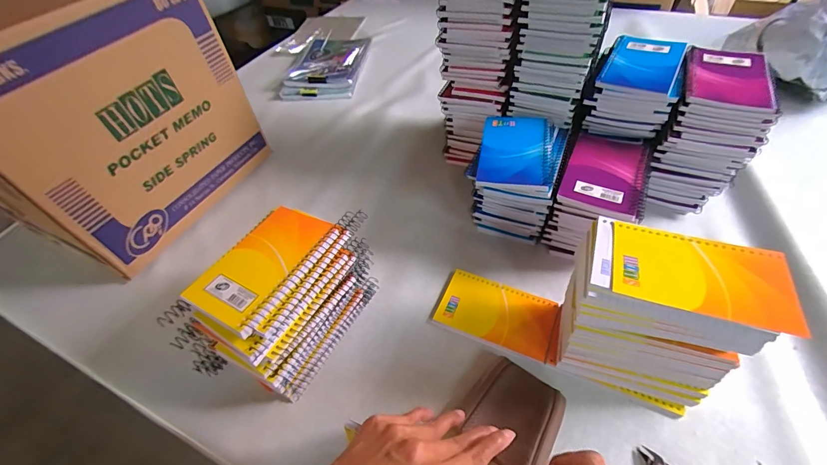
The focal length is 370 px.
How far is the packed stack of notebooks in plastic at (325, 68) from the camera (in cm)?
87.9
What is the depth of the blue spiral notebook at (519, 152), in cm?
46.3
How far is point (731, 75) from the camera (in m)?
0.441
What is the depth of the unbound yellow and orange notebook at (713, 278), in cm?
30.8
